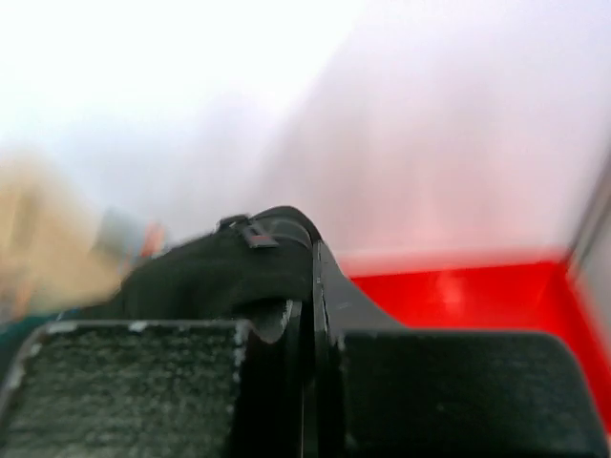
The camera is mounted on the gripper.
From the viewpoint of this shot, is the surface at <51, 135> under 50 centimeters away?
nope
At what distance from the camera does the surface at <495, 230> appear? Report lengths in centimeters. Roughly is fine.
66 centimeters
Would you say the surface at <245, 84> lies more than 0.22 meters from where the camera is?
yep
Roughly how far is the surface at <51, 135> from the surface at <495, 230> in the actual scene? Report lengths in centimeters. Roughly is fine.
80 centimeters
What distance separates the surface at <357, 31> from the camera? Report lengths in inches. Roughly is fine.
18 inches
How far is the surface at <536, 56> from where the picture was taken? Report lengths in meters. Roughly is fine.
0.45 meters
